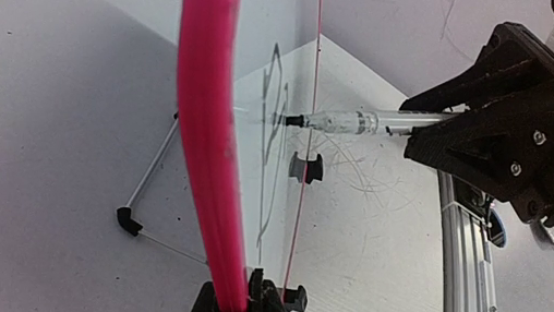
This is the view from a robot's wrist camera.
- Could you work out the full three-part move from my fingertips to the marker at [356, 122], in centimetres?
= 4.1 to the right; 2.6 up; 5.2 forward
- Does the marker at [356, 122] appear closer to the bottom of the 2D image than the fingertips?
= no
